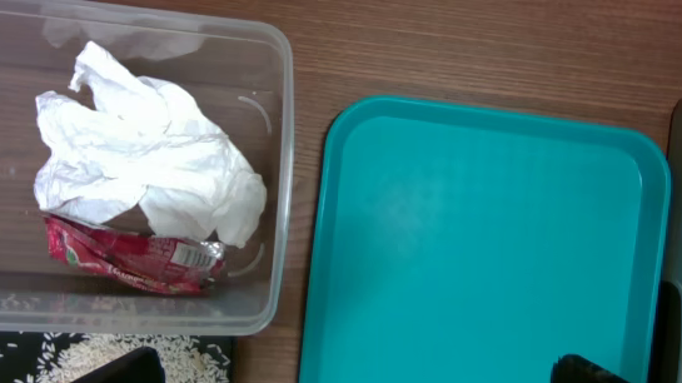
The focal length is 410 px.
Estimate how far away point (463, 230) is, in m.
0.350
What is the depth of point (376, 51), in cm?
34.1
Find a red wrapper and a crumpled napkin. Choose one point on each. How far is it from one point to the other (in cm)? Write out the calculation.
Red wrapper: pixel (133, 257), depth ≈ 30.3 cm
Crumpled napkin: pixel (144, 150), depth ≈ 29.8 cm
Gap in the image plane ≈ 8.0 cm
Depth gap = 30.3 − 29.8 = 0.5 cm
Total distance = √(gap in the image plane² + depth gap²) = √(8.0² + 0.5²) = 8.0 cm
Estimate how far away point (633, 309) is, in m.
0.363
